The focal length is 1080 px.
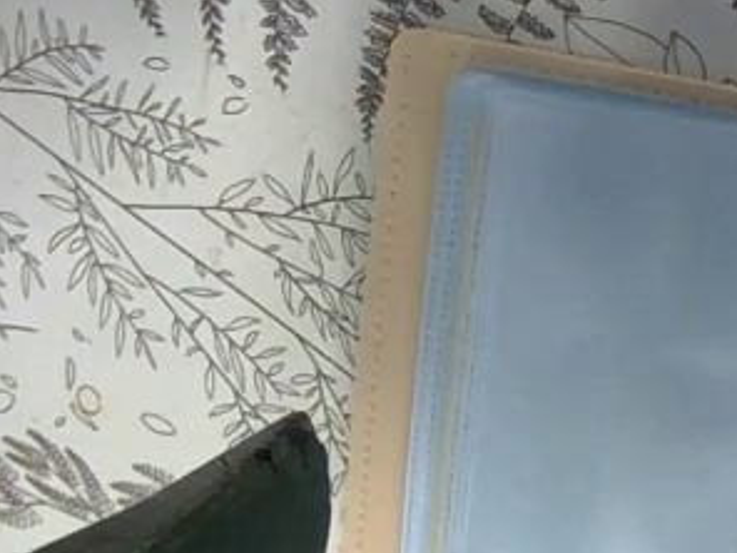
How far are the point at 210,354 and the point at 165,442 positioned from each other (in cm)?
2.4

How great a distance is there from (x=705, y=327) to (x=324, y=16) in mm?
82

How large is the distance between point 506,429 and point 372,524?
0.04 meters

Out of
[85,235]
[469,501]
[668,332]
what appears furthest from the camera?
[85,235]

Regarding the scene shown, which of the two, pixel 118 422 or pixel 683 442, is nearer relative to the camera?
pixel 683 442

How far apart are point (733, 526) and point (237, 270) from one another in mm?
101

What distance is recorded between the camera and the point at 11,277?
0.766ft

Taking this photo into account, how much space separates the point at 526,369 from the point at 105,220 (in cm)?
9.0

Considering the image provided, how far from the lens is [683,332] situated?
0.16m

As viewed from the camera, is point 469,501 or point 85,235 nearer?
point 469,501

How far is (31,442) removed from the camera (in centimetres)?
24.4

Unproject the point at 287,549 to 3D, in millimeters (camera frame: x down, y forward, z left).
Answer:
(33, 132, 9)

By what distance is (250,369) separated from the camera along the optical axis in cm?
21.3

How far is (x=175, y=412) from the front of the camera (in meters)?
0.22

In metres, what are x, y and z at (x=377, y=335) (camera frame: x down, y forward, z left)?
(0.011, 0.198, -0.002)

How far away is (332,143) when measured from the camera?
193 millimetres

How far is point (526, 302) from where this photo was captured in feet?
0.56

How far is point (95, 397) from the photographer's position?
232 mm

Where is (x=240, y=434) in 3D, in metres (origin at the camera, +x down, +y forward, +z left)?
(0.031, 0.219, 0.024)

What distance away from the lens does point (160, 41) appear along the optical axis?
0.20 meters

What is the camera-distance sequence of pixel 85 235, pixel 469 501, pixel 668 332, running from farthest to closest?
pixel 85 235 → pixel 469 501 → pixel 668 332

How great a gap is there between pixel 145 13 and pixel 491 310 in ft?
0.27
